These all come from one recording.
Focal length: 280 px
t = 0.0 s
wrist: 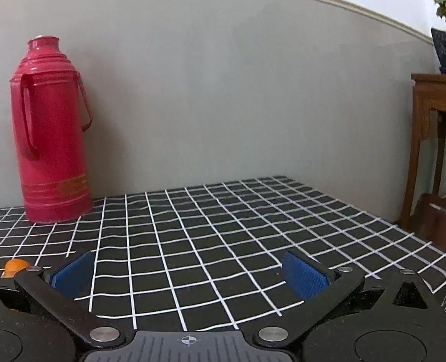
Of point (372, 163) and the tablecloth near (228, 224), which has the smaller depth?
tablecloth near (228, 224)
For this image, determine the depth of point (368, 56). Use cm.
81.7
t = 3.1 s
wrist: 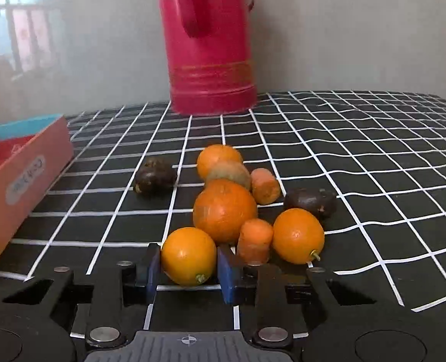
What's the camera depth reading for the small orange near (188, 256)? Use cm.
12.4
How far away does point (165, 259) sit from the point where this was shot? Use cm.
12.6
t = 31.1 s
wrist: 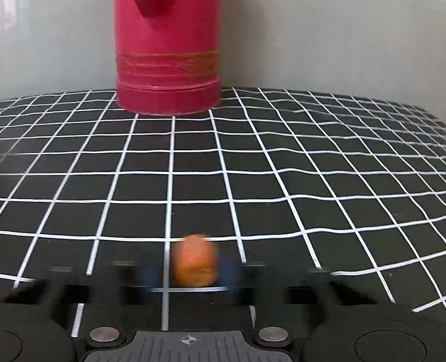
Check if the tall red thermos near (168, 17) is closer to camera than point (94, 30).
Yes.
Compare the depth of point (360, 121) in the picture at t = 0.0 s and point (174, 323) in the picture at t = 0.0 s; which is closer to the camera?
point (174, 323) in the picture at t = 0.0 s
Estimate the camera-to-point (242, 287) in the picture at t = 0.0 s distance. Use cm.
30.6
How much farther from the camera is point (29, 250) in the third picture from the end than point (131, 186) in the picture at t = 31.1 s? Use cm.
14.1
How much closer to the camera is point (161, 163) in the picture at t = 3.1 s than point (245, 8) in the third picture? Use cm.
15.9
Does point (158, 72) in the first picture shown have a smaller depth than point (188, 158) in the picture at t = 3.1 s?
No.
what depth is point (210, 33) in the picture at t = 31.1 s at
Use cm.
31.4
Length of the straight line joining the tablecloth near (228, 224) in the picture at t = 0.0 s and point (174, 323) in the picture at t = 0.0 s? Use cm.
24.2
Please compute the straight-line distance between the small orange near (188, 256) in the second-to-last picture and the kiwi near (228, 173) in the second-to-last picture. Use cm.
8.9
